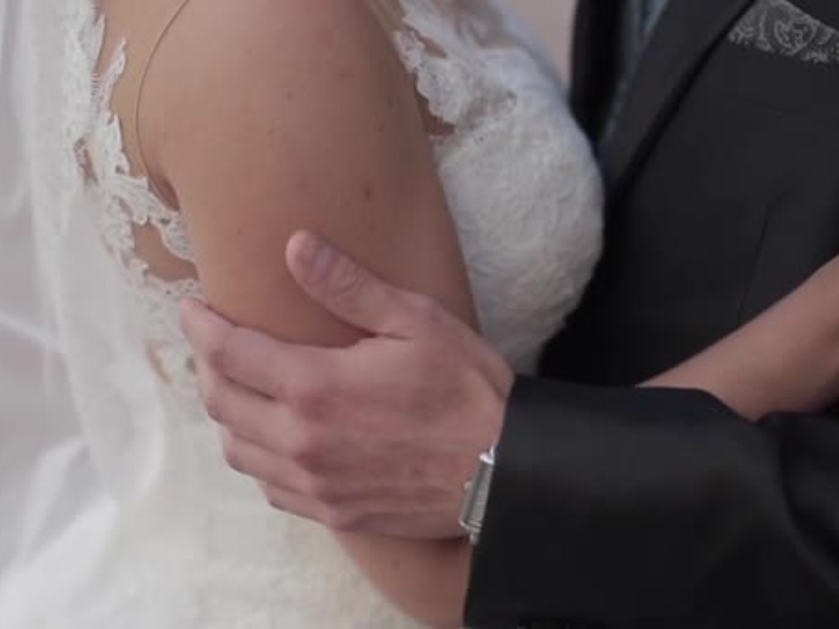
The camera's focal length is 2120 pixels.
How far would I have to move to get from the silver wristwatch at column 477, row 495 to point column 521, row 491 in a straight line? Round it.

It comes to 0.03 metres.

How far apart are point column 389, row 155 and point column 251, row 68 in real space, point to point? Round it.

Estimated: 0.08 metres.

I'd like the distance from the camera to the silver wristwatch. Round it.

1.02 metres, roughly.

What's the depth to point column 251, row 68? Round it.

0.99 metres.

